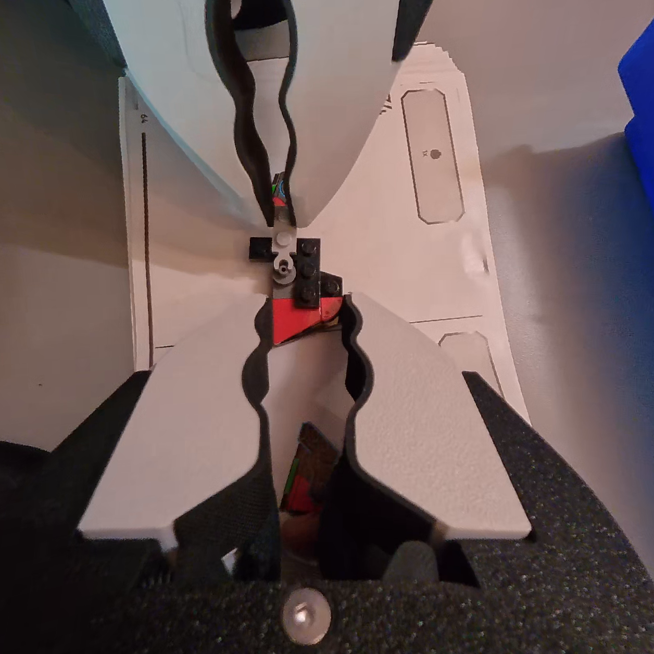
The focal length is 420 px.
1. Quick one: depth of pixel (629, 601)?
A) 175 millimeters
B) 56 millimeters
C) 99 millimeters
B
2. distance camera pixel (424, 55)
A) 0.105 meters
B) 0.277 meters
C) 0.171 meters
C
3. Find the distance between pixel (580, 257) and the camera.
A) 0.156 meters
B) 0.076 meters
A
